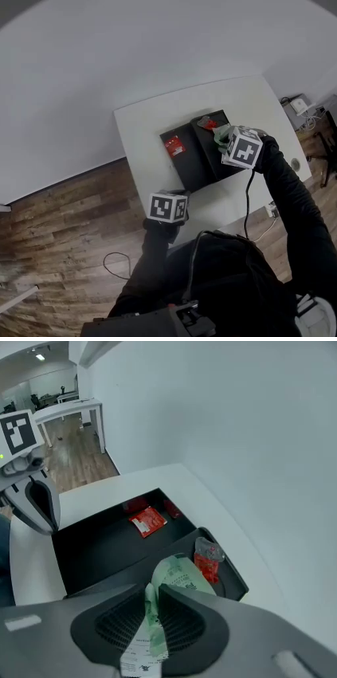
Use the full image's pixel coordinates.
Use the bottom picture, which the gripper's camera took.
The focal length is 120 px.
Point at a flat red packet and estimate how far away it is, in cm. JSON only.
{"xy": [149, 520], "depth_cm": 27.4}
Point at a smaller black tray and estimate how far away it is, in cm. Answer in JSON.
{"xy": [233, 576], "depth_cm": 16.9}
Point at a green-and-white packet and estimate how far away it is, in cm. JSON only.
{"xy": [175, 576], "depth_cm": 11.0}
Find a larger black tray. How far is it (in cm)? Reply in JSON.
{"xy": [101, 543], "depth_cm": 24.1}
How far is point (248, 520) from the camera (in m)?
0.30
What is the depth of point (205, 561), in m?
0.17
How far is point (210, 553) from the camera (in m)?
0.17
